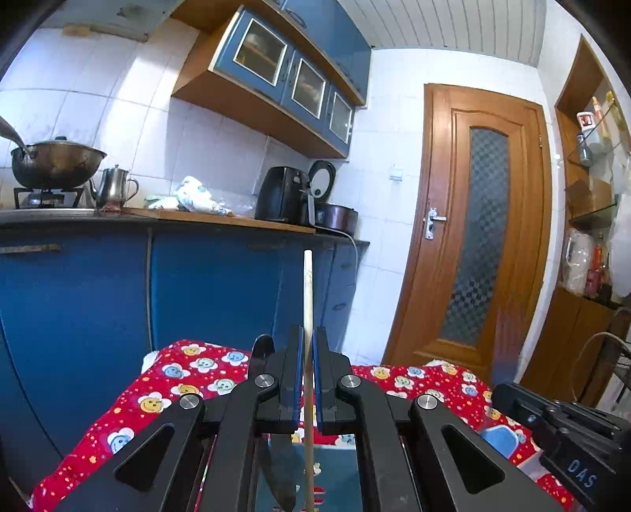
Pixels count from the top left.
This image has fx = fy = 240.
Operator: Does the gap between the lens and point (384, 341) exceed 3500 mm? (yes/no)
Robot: no
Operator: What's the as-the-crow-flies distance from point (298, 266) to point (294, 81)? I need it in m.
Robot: Around 0.870 m, point to point.
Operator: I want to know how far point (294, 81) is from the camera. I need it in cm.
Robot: Somewhere near 88.5 cm.
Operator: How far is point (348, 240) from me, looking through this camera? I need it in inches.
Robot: 47.8 in.
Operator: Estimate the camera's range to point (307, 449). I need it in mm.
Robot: Around 97 mm.
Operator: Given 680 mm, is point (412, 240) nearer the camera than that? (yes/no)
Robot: no
